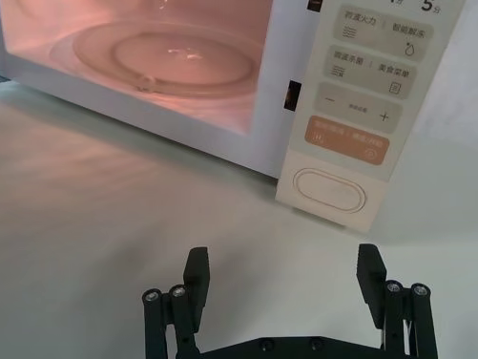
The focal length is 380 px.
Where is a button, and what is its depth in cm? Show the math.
Position in the image: (328, 190)
Edge pixels: (294, 177), (364, 203)
Size in pixels = sqrt((364 - 294)^2 + (203 - 177)^2) = 75 px
Actual size ≈ 5.8 cm
Depth = focal length * actual size / size in pixels = 380 * 5.8 / 75 = 29.4 cm
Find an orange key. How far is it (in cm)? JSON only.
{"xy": [347, 142], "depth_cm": 27.4}
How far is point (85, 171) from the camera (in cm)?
32.2
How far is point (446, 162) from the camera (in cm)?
47.5
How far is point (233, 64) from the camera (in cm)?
46.6
